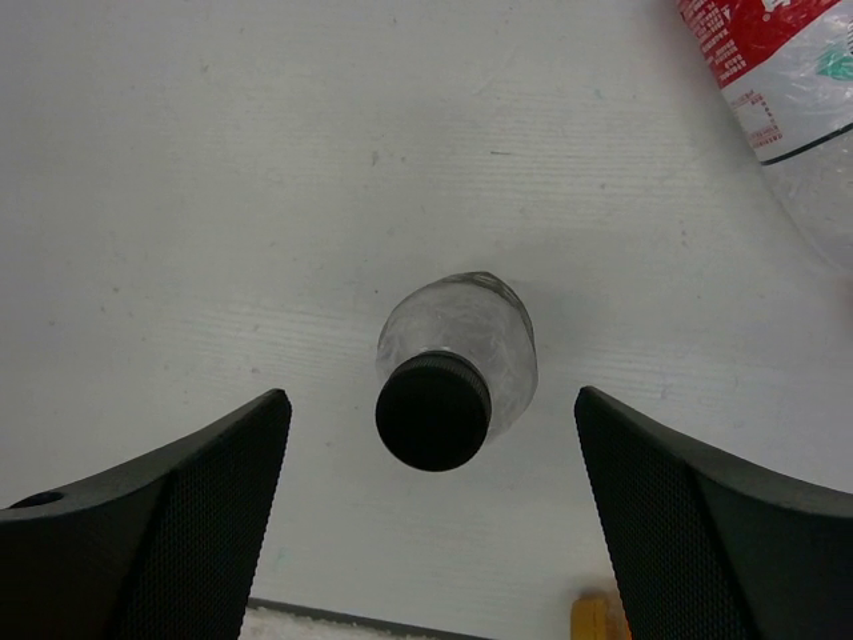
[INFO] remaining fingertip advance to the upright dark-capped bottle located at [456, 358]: 0.009 metres
